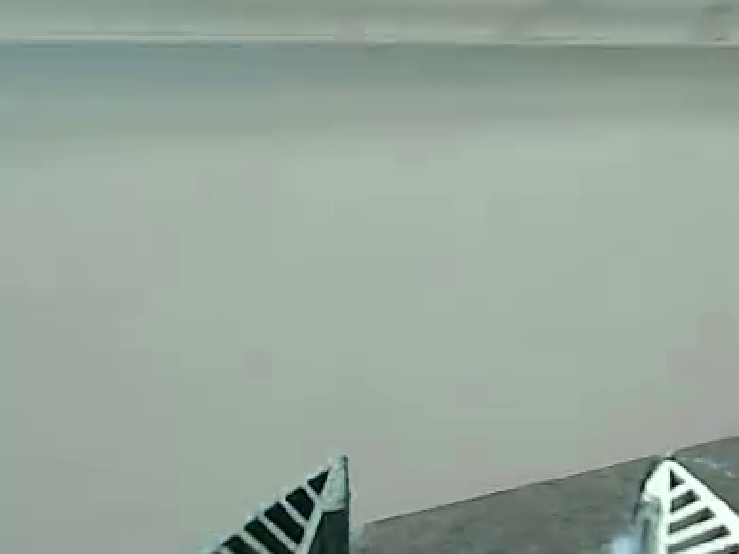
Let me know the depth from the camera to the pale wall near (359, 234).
About 0.406m

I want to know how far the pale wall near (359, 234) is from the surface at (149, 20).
About 0.130m

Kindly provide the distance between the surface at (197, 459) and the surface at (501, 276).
About 0.176m

